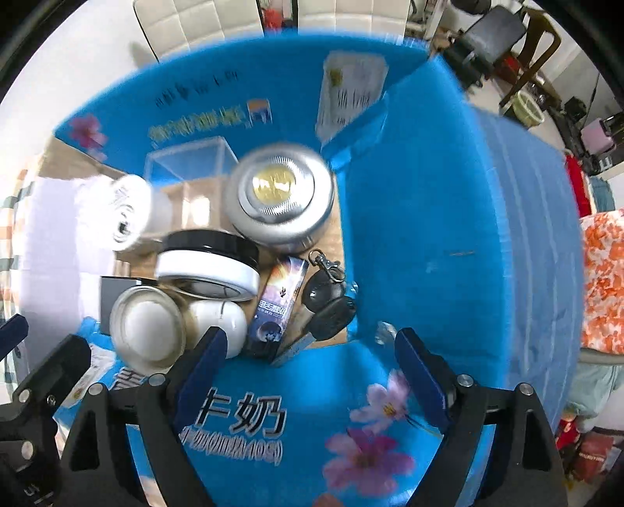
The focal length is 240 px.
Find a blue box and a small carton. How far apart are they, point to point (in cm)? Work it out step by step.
Blue box: pixel (420, 218), depth ≈ 11.2 cm
Small carton: pixel (275, 303), depth ≈ 15.8 cm
Offset in the image plane ≈ 9.4 cm
Depth offset = 15.8 − 11.2 = 4.6 cm
Straight-line distance = √(offset in the image plane² + depth offset²) = √(9.4² + 4.6²) = 10.5 cm
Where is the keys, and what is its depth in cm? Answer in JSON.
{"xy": [326, 300], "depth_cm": 16.5}
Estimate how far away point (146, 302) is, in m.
0.129
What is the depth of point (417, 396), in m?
0.079
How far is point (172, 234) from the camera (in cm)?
12.0
